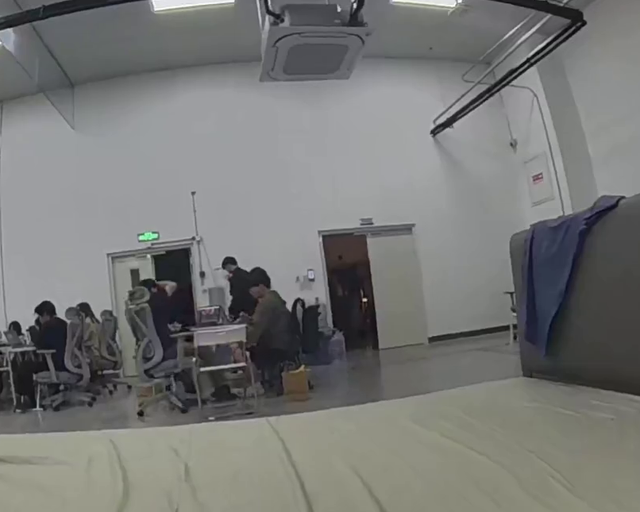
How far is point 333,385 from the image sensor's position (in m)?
4.824

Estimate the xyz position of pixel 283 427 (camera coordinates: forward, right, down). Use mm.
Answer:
(1192, -91, 475)

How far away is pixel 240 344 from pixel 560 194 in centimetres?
633.7

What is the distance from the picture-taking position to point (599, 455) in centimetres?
69.1

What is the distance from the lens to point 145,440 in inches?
43.16

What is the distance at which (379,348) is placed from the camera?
24.551 ft

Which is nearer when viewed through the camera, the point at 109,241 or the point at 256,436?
the point at 256,436

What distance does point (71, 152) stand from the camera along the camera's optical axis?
687.7cm

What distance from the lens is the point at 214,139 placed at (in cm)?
739.1

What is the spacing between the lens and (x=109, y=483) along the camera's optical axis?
76.7cm

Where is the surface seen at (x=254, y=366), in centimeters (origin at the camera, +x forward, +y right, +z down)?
(430.3, -62.9, 108.0)

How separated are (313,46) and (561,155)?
5193mm

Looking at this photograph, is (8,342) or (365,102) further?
(365,102)

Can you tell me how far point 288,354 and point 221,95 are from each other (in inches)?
201.81

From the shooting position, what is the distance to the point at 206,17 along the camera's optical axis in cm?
618.7

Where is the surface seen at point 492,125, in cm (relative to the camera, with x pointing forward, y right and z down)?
(847.3, 345.2, -259.0)

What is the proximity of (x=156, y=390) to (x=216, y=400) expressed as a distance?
603 mm

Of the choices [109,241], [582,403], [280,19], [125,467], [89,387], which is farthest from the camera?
[109,241]

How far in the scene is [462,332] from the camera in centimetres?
779.5

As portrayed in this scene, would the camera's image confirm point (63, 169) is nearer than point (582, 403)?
No

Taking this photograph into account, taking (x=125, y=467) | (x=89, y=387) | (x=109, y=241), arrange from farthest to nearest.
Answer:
(x=109, y=241), (x=89, y=387), (x=125, y=467)

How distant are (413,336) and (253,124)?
4516mm

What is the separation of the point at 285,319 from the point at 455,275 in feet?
14.483
